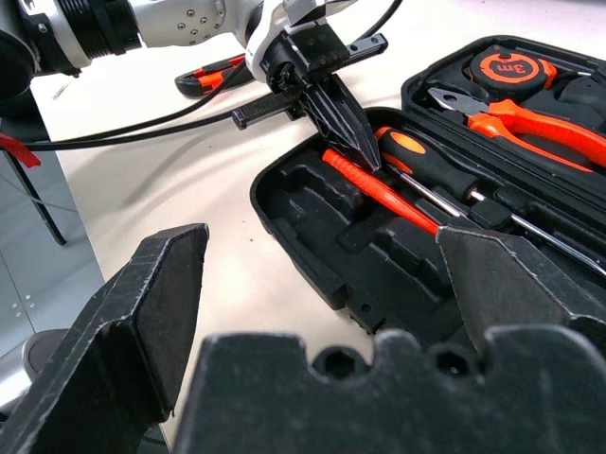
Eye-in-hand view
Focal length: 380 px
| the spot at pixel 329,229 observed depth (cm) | 24 |
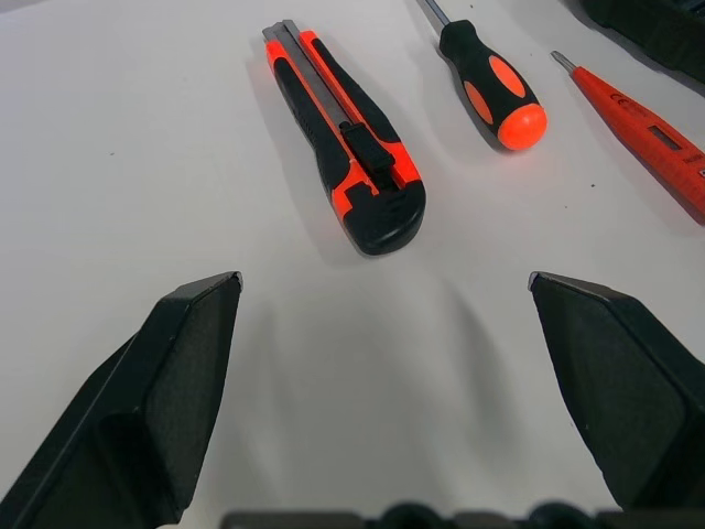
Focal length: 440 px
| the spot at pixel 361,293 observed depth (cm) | 17 |
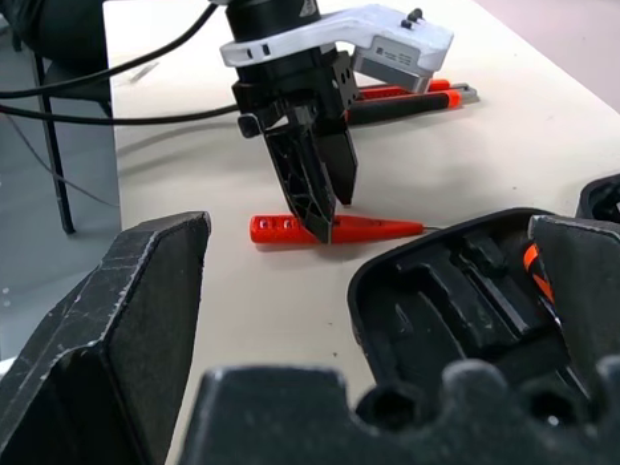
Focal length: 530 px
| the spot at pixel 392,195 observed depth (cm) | 34 |
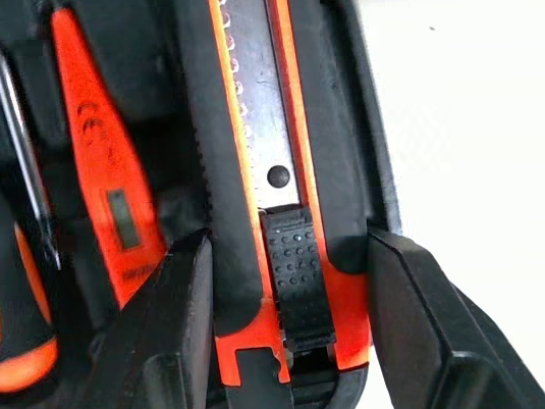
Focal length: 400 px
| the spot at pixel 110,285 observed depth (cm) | 11 |
